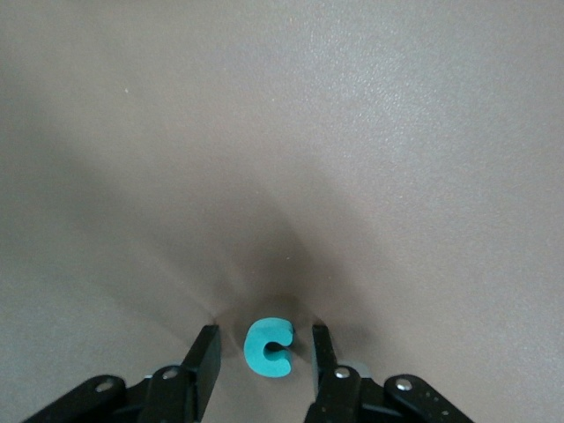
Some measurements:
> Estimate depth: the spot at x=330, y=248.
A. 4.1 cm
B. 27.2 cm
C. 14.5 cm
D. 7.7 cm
C.
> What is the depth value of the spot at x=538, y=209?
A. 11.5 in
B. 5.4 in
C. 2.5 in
B.
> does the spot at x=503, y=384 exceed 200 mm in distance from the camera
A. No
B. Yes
A.
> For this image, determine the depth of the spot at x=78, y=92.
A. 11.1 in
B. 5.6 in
B.
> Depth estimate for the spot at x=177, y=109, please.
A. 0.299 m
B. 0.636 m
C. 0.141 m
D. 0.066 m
C.
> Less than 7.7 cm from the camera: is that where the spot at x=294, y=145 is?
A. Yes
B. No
B.
